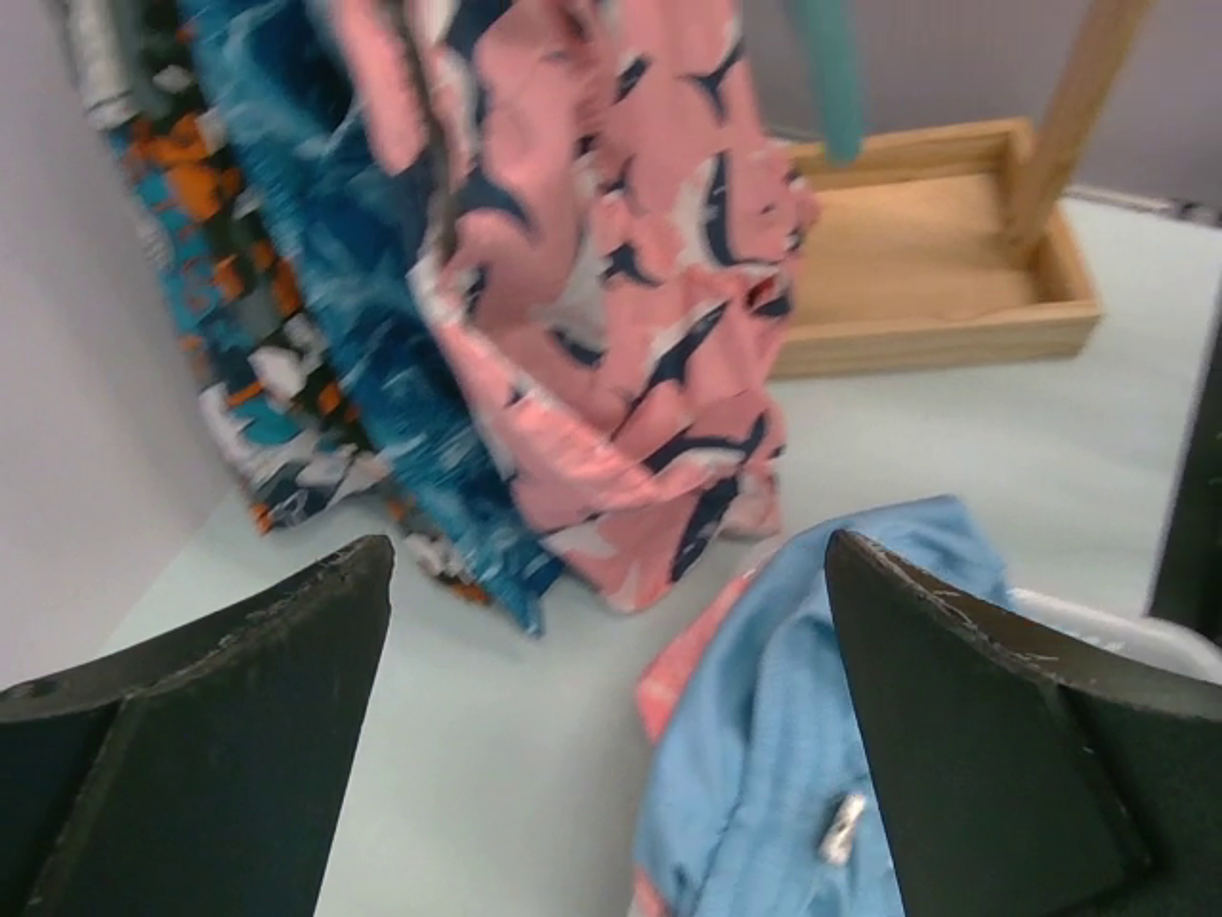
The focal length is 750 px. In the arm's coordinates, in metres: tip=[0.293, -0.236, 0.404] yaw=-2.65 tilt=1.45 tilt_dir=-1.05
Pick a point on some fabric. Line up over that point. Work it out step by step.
Fabric: at (625, 314)
Going straight down, the gripper lands at: (711, 780)
Error right in the image ≈ -0.039 m
Error up in the image ≈ 0.310 m
Image right, in the arm's axes = (cos(yaw), sin(yaw)) = (cos(-2.65), sin(-2.65)) = (-0.882, -0.472)
Image up, in the arm's axes = (-sin(yaw), cos(yaw)) = (0.472, -0.882)
Move = error right · image right + error up · image up = -0.039 · (-0.882, -0.472) + 0.310 · (0.472, -0.882) = (0.181, -0.255) m
Target = tip + move = (0.293, -0.236) + (0.181, -0.255) = (0.474, -0.491) m
Distance to move = √(0.181² + (-0.255)²) = 0.313 m
Lined up before the move (within 0.02 m)? 0.313 ≥ 0.02, so no
